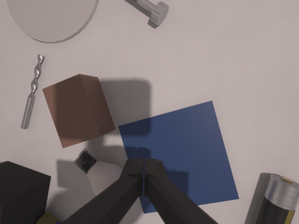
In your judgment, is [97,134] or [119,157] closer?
[97,134]

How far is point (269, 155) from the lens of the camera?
0.136m

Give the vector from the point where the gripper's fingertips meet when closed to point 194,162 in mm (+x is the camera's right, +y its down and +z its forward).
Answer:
(37, 3, 28)

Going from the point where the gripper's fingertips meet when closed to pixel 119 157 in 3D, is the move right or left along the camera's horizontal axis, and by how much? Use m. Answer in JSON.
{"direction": "left", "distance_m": 0.022}

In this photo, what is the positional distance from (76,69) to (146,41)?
0.208ft

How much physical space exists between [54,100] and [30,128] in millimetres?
61

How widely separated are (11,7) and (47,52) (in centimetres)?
4.8

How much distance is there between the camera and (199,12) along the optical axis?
0.450 feet

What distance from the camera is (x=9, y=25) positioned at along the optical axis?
16.9cm

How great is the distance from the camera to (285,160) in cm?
13.4

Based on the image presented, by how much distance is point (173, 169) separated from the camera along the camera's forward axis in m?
0.149

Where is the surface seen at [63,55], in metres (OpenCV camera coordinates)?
(-0.073, -0.048, 0.162)

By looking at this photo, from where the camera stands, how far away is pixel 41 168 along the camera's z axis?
0.177 m

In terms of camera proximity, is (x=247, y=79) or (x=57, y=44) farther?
(x=57, y=44)

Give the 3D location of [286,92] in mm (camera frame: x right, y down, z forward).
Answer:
(94, -13, 130)

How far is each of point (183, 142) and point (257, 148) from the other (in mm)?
52

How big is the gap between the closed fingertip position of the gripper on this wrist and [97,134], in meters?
0.040

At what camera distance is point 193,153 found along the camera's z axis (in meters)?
0.145

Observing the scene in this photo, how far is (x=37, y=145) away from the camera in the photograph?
175 mm

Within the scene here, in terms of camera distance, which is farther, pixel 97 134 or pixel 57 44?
pixel 57 44

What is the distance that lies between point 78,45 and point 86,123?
70 mm

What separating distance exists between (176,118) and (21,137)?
0.145 m

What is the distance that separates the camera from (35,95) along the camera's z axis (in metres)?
0.171

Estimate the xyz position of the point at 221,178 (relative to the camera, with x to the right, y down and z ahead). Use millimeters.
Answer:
(54, 50, 143)
